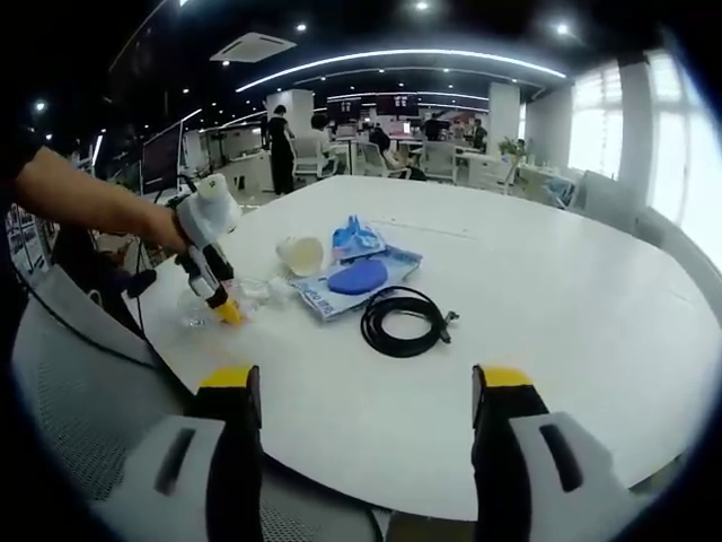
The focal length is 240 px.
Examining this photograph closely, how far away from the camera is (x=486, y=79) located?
3.67m

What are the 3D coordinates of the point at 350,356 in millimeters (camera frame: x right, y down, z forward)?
(-18, 109, 274)

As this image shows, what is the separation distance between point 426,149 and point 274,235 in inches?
116.33

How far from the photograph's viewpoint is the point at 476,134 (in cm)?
455.9

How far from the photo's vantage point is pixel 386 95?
267.6cm

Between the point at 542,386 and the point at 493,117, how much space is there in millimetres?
5884

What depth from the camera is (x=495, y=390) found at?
0.268ft

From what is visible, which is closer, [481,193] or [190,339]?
[190,339]

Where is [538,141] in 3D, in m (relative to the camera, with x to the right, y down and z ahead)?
(3.778, -2.701, 3.619)

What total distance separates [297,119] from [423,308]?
6.17 meters

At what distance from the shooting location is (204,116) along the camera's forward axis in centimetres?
409.0

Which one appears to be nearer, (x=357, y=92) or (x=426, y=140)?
(x=426, y=140)

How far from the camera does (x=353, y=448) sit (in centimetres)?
17.4

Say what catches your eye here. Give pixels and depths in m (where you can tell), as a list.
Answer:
- round white table (542, 305): 0.326 m
- grey mesh chair (79, 384)
- bottle (254, 296): 0.334 m
- cable (401, 320)

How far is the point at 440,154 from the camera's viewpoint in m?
2.81

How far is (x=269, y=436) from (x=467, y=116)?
6173mm

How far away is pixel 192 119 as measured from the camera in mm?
3909

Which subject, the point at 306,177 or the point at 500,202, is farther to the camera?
the point at 306,177
